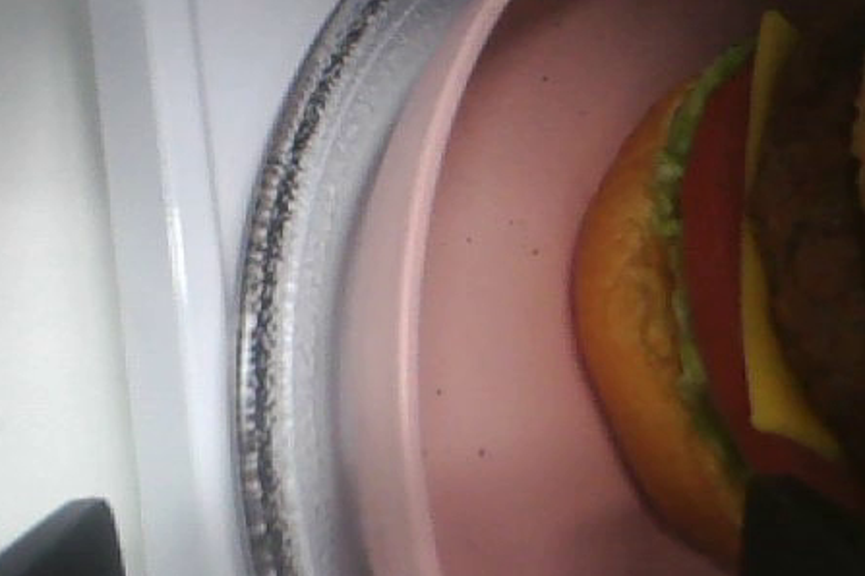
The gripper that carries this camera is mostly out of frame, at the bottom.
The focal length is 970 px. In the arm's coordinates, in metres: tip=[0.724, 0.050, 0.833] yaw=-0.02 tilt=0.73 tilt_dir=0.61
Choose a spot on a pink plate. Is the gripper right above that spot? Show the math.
Pink plate: pixel (517, 358)
Spot straight below the gripper: (382, 543)
Offset right in the image ~ 0.049 m
Offset up in the image ~ 0.024 m
Image right, in the arm's axes = (cos(yaw), sin(yaw)) = (cos(-0.02), sin(-0.02)) = (1.000, -0.020)
Image up, in the arm's axes = (-sin(yaw), cos(yaw)) = (0.020, 1.000)
Move = offset right * image right + offset up * image up = 0.049 * (1.000, -0.020) + 0.024 * (0.020, 1.000) = (0.049, 0.023) m
Goal = tip + move = (0.724, 0.050) + (0.049, 0.023) = (0.773, 0.073) m
Distance to move = sqrt(0.049**2 + 0.023**2) = 0.054 m
Lined up (within 0.02 m)? 0.054 >= 0.02, so no
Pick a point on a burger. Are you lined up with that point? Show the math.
Burger: pixel (769, 298)
Spot straight below the gripper: (382, 543)
Offset right in the image ~ 0.066 m
Offset up in the image ~ 0.034 m
Image right, in the arm's axes = (cos(yaw), sin(yaw)) = (cos(-0.02), sin(-0.02)) = (1.000, -0.020)
Image up, in the arm's axes = (-sin(yaw), cos(yaw)) = (0.020, 1.000)
Move = offset right * image right + offset up * image up = 0.066 * (1.000, -0.020) + 0.034 * (0.020, 1.000) = (0.067, 0.033) m
Goal = tip + move = (0.724, 0.050) + (0.067, 0.033) = (0.791, 0.083) m
Distance to move = sqrt(0.067**2 + 0.033**2) = 0.075 m
Lined up (within 0.02 m)? 0.075 >= 0.02, so no
